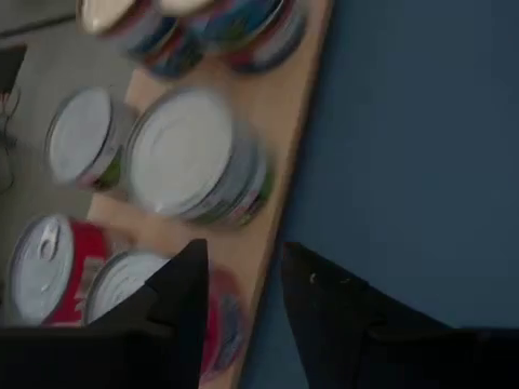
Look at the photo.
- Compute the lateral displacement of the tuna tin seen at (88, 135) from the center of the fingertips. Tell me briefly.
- 10.9 cm to the left.
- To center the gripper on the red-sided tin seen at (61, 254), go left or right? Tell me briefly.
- Left.
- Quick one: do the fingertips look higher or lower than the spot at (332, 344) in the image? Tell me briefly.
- The fingertips are higher in the image.
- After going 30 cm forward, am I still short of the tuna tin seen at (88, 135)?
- No.
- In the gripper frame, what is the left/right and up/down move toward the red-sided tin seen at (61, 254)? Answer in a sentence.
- Move the gripper 12.1 cm to the left and 6.7 cm down.
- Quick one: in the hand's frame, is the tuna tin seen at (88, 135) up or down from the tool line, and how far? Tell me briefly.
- 0.9 cm up relative to the gripper axis.
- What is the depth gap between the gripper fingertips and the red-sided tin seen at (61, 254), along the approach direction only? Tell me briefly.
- 12.3 cm ahead.
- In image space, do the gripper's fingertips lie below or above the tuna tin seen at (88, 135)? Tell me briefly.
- In the picture, the gripper's fingertips are below the tuna tin seen at (88, 135).
